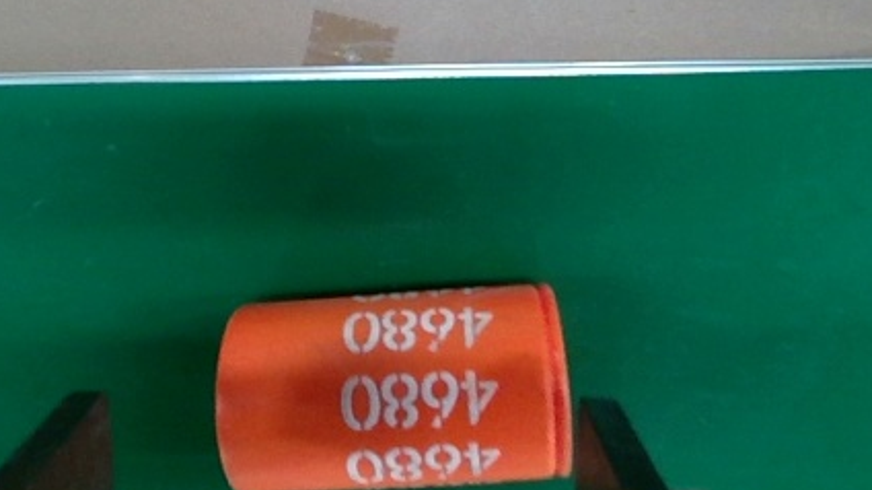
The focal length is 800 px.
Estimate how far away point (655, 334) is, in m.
0.212
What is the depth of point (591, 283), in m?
0.211
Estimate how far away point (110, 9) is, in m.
0.274
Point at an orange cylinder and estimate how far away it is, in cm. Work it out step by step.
Location: (414, 388)
Endpoints: (217, 400), (566, 380)
Size in pixels = sqrt((566 - 217)^2 + (400 - 380)^2) = 350 px
Actual size: about 8.1 cm
Depth = focal length * actual size / size in pixels = 800 * 8.1 / 350 = 18.5 cm
